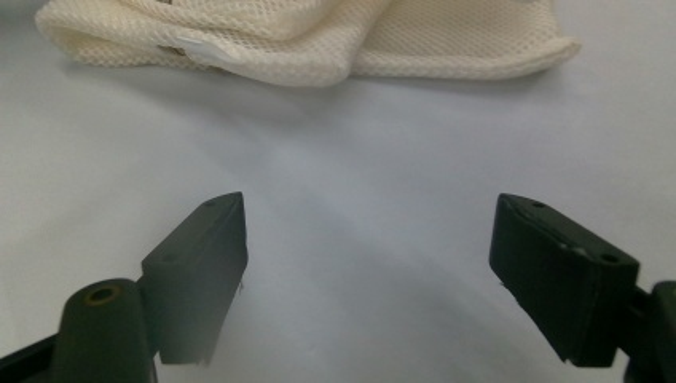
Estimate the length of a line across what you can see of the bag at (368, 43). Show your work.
Real span ≈ 27.1 cm
Edges: (55, 43), (577, 43)
Span in the image = 577 - 55 = 522 px
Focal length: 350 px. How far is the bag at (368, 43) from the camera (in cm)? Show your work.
Depth = focal length * real span / span in the image = 350 * 27.1 / 522 = 18.2 cm
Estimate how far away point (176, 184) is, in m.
0.16
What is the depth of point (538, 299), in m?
0.08
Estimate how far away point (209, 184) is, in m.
0.16
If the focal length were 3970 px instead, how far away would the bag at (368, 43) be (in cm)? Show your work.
Depth = focal length * real span / span in the image = 3970 * 27.1 / 522 = 206.1 cm
